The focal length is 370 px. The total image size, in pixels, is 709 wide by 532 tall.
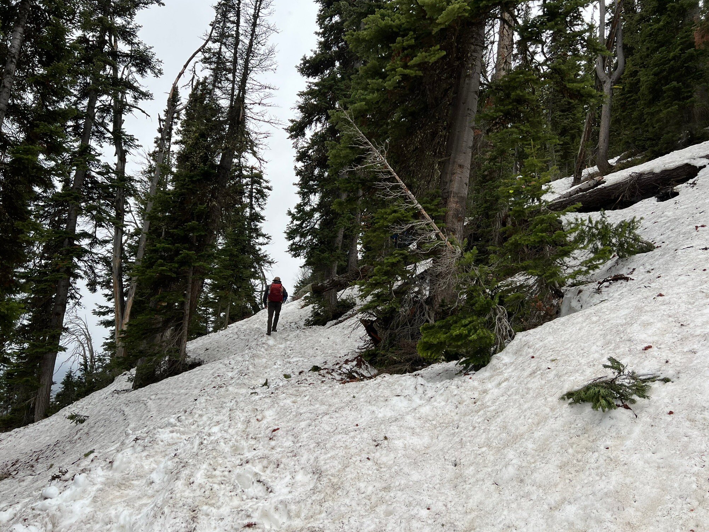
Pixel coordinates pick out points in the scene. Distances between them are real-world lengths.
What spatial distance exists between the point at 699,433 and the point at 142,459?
6.45 meters

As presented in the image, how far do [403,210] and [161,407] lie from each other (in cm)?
692

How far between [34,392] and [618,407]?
19.4m

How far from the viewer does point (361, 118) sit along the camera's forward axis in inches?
337

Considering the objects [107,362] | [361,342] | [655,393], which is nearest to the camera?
[655,393]

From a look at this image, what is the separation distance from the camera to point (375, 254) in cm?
889

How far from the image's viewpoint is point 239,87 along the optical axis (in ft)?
44.2

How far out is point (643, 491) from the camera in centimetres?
278

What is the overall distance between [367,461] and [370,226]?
5.68 metres

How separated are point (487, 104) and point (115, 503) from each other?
10.3 m

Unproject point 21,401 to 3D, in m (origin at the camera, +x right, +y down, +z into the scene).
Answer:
(-14.76, 6.00, 16.12)

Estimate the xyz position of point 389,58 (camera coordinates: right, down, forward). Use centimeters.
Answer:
(77, -455, 800)

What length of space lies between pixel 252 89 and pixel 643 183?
13166mm

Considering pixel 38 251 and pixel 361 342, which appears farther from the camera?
pixel 38 251

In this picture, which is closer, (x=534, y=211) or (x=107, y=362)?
(x=534, y=211)

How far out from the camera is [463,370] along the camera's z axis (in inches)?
235

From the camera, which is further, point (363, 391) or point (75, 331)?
point (75, 331)

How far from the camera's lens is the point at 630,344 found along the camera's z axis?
4.44m

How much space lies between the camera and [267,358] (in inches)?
405

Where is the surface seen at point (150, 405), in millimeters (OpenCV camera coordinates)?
(-4837, 3301, 8619)

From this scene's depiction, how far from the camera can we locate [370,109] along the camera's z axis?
8102 millimetres

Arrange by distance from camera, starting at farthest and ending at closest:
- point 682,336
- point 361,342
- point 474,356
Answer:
point 361,342 → point 474,356 → point 682,336

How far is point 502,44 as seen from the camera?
12017 mm
